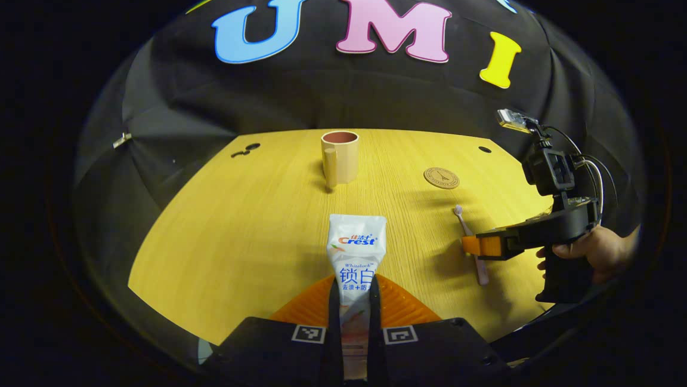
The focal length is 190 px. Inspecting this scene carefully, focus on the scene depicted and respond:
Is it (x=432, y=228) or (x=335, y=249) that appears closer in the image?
(x=335, y=249)

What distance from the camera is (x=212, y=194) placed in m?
0.35

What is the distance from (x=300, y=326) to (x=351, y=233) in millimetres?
90

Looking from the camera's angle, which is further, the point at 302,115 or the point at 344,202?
the point at 302,115

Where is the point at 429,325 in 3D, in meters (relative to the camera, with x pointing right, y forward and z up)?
(0.038, 0.061, -0.070)

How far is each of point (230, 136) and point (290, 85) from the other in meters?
0.35

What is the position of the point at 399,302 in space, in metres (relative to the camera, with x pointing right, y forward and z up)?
(0.032, 0.094, -0.074)

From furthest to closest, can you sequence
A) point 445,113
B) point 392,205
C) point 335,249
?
point 445,113, point 392,205, point 335,249

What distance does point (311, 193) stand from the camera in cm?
34.7

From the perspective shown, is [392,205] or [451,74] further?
[451,74]

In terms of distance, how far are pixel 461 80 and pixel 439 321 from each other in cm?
73.0

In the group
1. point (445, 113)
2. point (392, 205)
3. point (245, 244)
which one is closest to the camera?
point (245, 244)

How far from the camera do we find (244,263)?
0.715ft

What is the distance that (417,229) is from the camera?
261 millimetres

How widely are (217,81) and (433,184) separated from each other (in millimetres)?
755

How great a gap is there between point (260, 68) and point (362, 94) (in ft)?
1.16

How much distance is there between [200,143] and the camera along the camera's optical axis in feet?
1.97

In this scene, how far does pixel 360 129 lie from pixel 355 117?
0.185 feet

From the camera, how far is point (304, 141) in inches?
22.11

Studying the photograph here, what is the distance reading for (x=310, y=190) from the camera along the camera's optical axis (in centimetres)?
35.4

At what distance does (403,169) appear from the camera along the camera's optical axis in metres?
0.41

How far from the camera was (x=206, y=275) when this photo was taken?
0.648ft

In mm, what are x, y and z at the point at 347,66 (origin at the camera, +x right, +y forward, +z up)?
(5, 457, 432)
